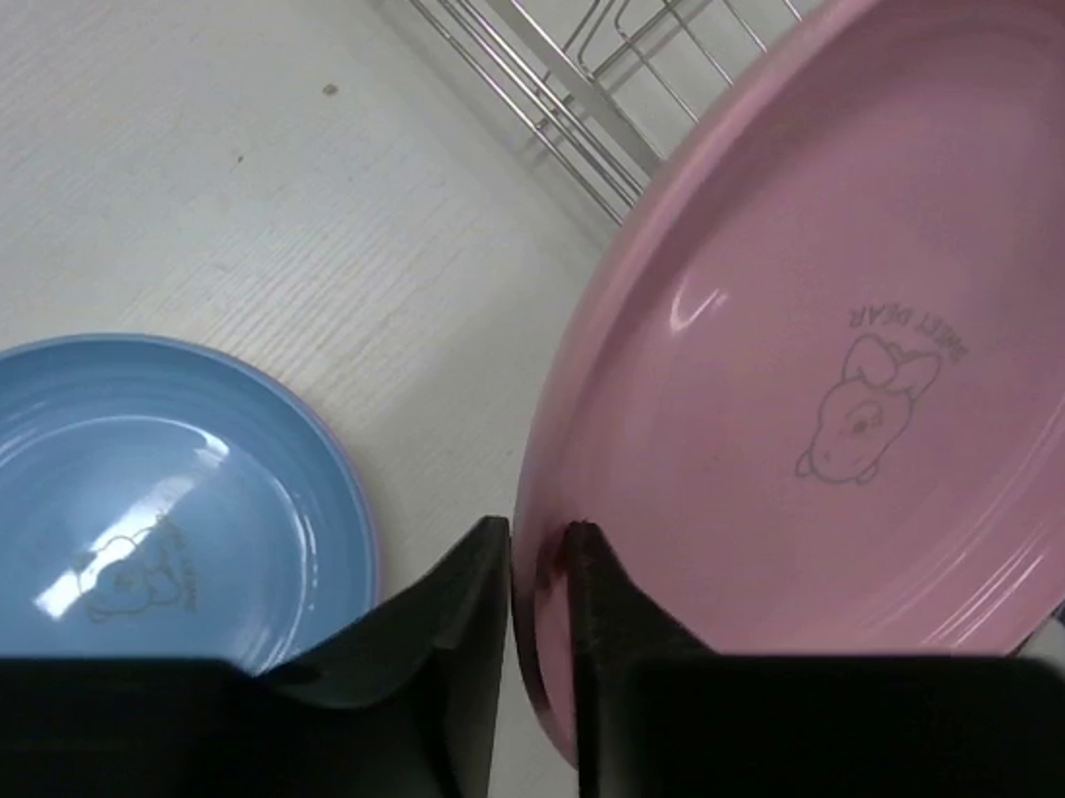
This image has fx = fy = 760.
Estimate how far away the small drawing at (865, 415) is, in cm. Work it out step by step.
Physical size ≈ 3.4 cm
Endpoints: (831, 481), (900, 349)
Size in pixels = √((900 − 831)² + (481 − 349)²) = 149 px
Depth = focal length × physical size / size in pixels = 760 × 3.4 / 149 = 17.3 cm
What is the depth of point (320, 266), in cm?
35.8
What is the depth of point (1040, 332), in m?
0.19
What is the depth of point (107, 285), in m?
0.33
